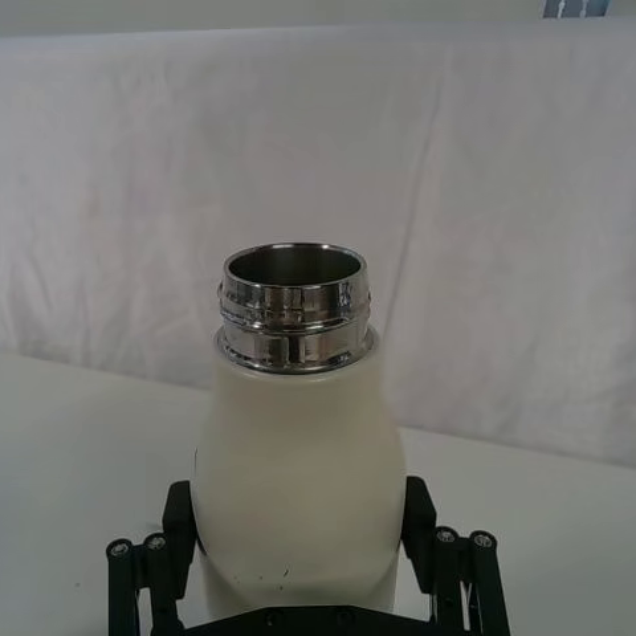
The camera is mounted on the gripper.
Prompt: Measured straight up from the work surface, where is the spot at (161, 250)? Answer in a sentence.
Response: Relative to the work surface, the height of the spot at (161, 250) is 11.2 cm.

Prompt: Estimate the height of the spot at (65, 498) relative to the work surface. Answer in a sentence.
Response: Relative to the work surface, the height of the spot at (65, 498) is 0.0 cm.

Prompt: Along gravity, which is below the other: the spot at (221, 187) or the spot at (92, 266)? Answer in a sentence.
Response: Of the spot at (221, 187) and the spot at (92, 266), the spot at (92, 266) is lower.

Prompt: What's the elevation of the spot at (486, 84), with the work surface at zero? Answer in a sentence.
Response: The spot at (486, 84) is 26.4 cm above the work surface.

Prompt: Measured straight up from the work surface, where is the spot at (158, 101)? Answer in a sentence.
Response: Measured up from the work surface, the spot at (158, 101) is at 25.1 cm.

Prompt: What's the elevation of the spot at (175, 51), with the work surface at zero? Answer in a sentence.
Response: The spot at (175, 51) is 29.1 cm above the work surface.

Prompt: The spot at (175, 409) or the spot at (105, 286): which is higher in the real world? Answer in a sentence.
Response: The one that's higher is the spot at (105, 286).

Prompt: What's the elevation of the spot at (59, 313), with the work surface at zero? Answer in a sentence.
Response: The spot at (59, 313) is 2.3 cm above the work surface.

